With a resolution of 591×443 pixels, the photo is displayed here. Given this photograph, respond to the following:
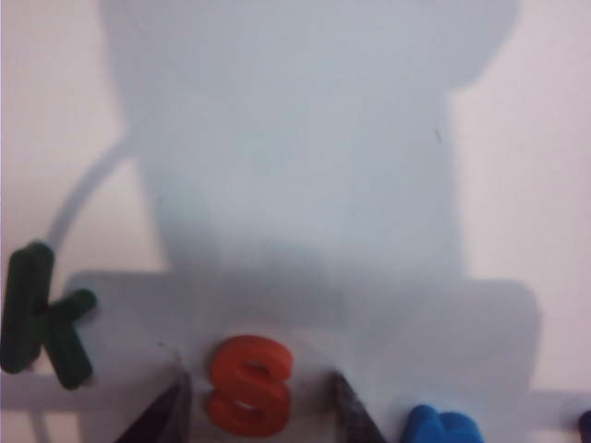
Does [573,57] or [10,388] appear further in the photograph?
[10,388]

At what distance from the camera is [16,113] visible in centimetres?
8.9

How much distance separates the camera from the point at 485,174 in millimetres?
88

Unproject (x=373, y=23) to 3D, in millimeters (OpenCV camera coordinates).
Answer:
(14, -38, 82)

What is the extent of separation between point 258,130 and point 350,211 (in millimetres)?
26

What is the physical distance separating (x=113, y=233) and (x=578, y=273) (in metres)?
0.10

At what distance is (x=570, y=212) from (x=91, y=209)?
0.338 ft

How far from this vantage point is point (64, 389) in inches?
4.09

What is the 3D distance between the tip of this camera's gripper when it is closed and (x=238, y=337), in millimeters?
12

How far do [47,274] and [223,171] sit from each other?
0.153ft

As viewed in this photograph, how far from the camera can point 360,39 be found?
8.3 cm

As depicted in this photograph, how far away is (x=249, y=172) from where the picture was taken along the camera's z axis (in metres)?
0.09

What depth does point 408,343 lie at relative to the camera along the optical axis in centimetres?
9.8

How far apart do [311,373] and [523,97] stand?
0.08 m

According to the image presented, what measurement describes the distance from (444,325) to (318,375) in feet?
0.10

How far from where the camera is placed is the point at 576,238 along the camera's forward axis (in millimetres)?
90

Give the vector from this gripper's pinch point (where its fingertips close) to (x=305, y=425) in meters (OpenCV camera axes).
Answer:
(0.010, 0.013, 0.008)

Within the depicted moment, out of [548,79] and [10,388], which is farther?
[10,388]

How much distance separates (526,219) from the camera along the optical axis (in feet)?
0.29

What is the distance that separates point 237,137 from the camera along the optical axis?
0.09 meters

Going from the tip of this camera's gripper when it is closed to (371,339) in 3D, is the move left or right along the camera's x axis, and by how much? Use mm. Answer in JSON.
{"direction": "right", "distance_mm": 25}

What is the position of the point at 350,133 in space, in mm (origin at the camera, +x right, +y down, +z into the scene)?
(10, -18, 87)

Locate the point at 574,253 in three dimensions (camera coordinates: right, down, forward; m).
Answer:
(0.059, 0.007, 0.091)
